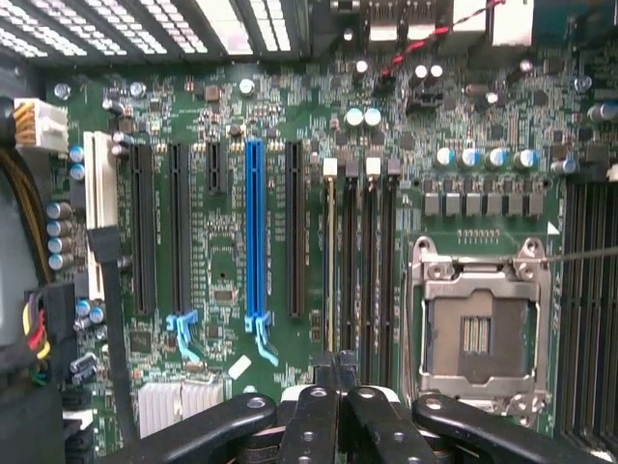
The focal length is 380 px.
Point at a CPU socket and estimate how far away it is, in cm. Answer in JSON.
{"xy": [484, 304], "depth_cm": 19.9}
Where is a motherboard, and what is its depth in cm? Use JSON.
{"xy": [303, 210], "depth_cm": 19.9}
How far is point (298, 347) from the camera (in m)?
0.209
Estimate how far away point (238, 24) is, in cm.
16.2
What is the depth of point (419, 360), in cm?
20.4
